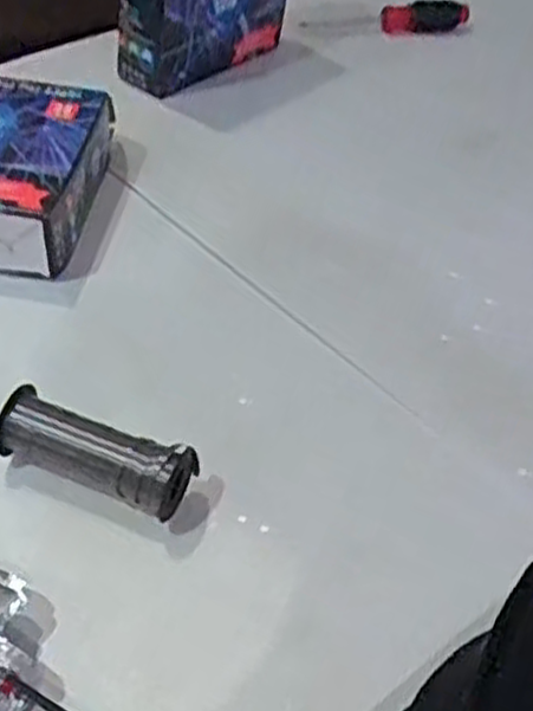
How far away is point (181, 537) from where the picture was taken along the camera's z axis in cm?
53.1

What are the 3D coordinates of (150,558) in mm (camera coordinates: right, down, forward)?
(-70, 123, 518)

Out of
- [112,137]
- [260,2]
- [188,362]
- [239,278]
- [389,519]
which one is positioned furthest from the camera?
[260,2]

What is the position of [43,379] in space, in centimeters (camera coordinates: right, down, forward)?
(-15.6, 1.7, 60.0)

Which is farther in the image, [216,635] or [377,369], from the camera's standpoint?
[377,369]

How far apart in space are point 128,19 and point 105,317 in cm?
37.6

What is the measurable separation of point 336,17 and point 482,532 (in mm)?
667

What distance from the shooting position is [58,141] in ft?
2.32

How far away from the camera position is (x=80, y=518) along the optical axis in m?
0.53

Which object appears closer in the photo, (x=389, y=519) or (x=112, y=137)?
(x=389, y=519)

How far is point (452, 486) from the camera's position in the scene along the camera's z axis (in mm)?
594

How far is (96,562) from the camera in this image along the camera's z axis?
0.51 metres

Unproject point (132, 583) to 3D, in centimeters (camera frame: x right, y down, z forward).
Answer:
(-7.9, 13.5, 50.5)

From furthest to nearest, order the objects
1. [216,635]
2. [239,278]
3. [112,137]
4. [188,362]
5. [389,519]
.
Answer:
[112,137] > [239,278] > [188,362] > [389,519] > [216,635]

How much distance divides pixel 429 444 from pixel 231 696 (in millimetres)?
234

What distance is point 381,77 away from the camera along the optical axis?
1058mm

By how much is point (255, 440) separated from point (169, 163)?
0.33 metres

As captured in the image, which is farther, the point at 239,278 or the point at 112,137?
the point at 112,137

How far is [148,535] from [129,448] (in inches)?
2.15

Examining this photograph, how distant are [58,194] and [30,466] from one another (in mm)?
236

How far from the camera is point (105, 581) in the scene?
50.4 cm

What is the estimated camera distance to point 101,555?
515 mm

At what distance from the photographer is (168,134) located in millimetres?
831
